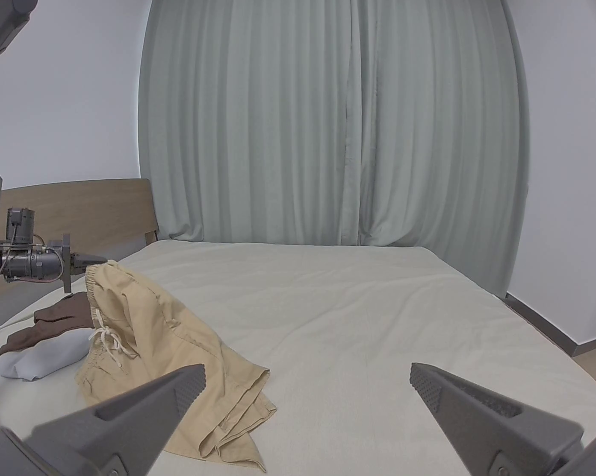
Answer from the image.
Tell me if the spot at pixel <145, 76> is nearer to the camera than 0.8 m.

No.

In this picture, how far from the camera is the spot at pixel <365, 171> (metres)?

1.32

Determine whether the spot at pixel <240, 389> is located at a distance greater than 0.6 m from the camera.

No.

What distance is the spot at pixel <193, 134> from the camera at (metres)?

1.40

